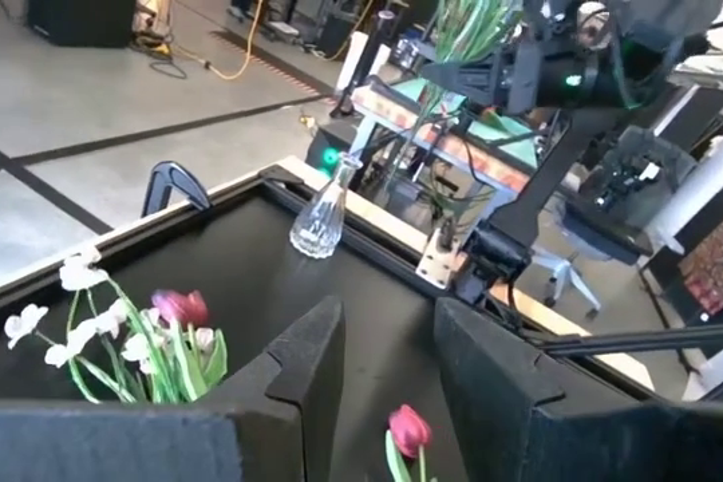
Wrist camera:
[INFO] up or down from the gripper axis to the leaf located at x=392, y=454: down
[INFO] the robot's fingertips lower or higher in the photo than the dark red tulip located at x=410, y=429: higher
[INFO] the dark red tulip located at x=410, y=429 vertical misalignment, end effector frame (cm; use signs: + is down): 24.6
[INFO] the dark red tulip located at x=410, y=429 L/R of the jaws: right
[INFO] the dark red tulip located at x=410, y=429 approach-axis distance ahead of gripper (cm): 22.7
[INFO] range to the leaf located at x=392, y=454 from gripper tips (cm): 31.5
